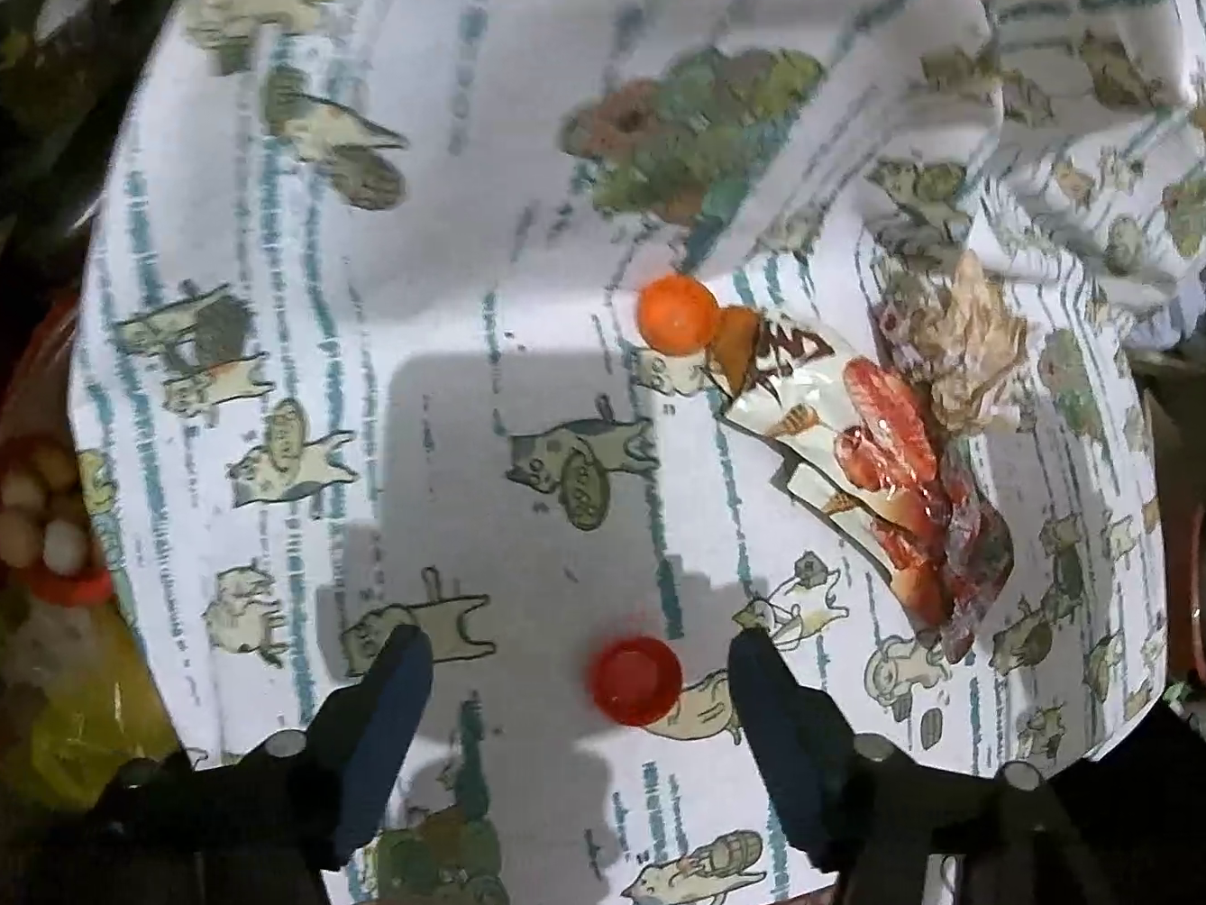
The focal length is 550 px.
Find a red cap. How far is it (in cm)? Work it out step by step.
Location: (636, 680)
Edges: (604, 712), (669, 647)
Span in pixels = √((669 - 604)² + (712 - 647)²) = 92 px
Physical span ≈ 3.0 cm
Depth = focal length · physical span / span in pixels = 550 · 3.0 / 92 = 17.9 cm
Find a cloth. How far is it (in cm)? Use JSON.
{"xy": [422, 131], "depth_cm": 10.0}
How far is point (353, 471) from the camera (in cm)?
18.3
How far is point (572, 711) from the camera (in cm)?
17.3
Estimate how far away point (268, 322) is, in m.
0.167
